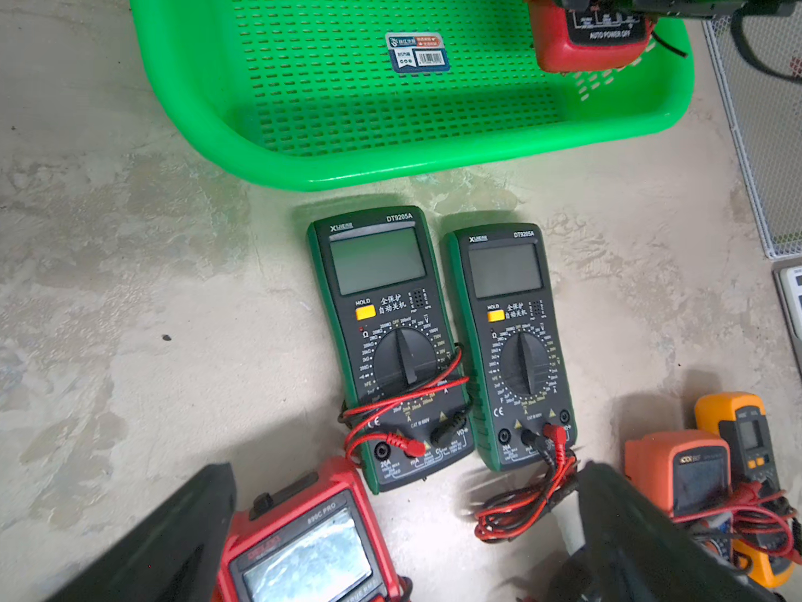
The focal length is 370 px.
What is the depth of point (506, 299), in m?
0.28
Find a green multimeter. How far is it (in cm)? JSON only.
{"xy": [497, 254], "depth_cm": 28.3}
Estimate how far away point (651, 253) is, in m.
0.37
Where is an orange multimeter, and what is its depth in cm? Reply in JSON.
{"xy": [730, 414], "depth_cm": 31.6}
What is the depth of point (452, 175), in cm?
31.0
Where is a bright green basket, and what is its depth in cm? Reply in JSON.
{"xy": [278, 86], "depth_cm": 26.8}
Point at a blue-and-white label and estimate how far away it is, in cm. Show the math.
Position in the image: (417, 52)
Edges: (389, 53), (446, 53)
Size in pixels = 446 − 389 = 57 px
Real size ≈ 5.1 cm
Distance from the camera = focal length × real size ÷ size in pixels = 370 × 5.1 ÷ 57 = 33.1 cm
